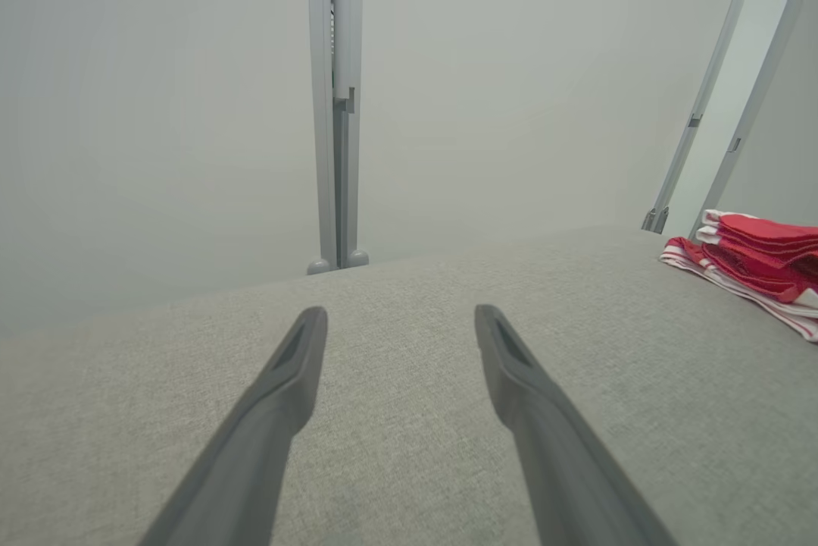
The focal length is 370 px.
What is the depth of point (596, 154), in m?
0.848
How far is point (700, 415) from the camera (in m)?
0.194
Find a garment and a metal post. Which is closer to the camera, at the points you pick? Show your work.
Garment: pixel (794, 274), depth ≈ 30.3 cm
Metal post: pixel (341, 152), depth ≈ 57.5 cm
Compare the depths: 30.3 < 57.5
Answer: garment
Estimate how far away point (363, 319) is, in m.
0.253
